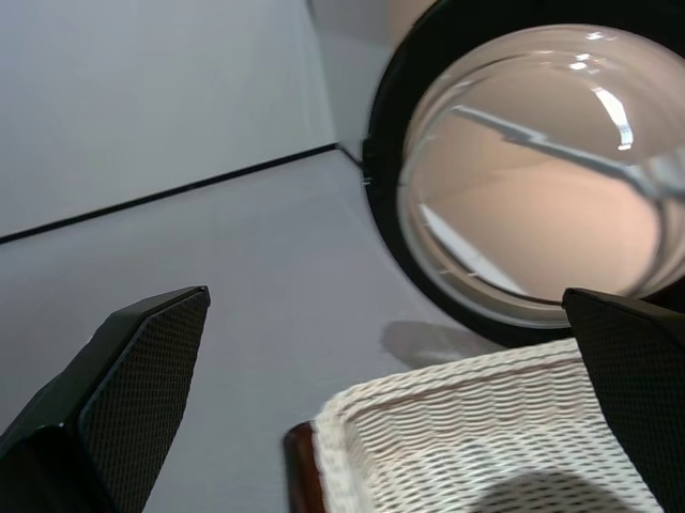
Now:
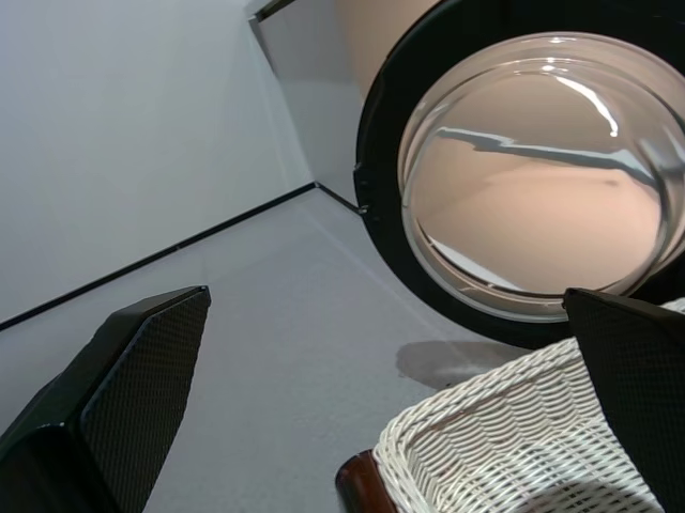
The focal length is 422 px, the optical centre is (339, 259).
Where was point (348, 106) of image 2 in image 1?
[381, 71]
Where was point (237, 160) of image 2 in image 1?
[262, 109]
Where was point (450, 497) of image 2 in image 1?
[383, 474]
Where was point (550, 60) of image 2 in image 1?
[583, 56]
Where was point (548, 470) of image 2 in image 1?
[484, 466]
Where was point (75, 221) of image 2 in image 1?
[94, 144]
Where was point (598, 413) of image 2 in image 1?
[548, 422]
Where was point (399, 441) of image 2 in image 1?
[342, 414]
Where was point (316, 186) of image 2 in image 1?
[336, 148]
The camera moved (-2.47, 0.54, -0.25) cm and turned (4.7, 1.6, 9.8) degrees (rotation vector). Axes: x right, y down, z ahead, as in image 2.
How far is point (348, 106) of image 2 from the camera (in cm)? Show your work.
In image 1: (381, 71)
Lens distortion: small
With the camera's turn undone = (381, 71) rotated by (-4.7, -1.6, -9.8) degrees = (339, 108)
Disparity in x = 339 - 348 = -9 px, too small to triangulate
Depth by eye ~ 114.7 cm
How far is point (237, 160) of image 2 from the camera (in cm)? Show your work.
In image 1: (262, 109)
Lens distortion: small
With the camera's turn undone = (262, 109) rotated by (-4.7, -1.6, -9.8) degrees = (231, 162)
Disparity in x = 231 - 237 = -6 px, too small to triangulate
Depth by eye ~ 173.9 cm
